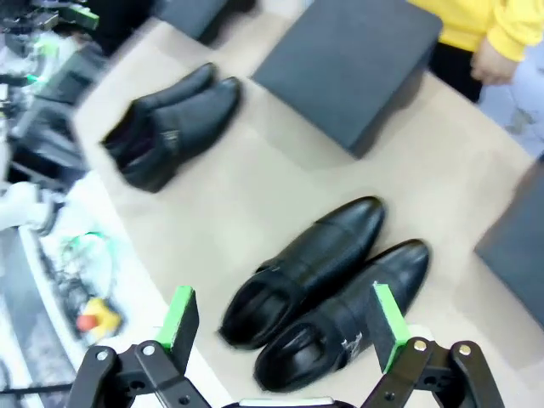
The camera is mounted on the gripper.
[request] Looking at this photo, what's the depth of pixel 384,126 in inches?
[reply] 17.2 in.
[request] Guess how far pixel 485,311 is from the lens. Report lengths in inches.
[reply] 12.6 in.
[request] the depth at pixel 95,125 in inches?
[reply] 26.7 in.
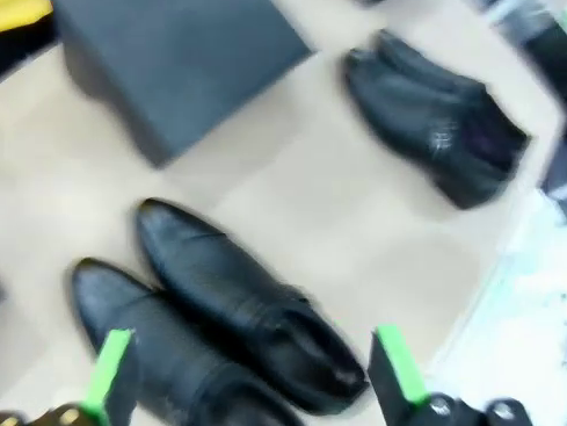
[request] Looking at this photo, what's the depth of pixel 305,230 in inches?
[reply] 19.1 in.
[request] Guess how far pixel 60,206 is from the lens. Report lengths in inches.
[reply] 15.0 in.
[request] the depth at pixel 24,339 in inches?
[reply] 12.8 in.
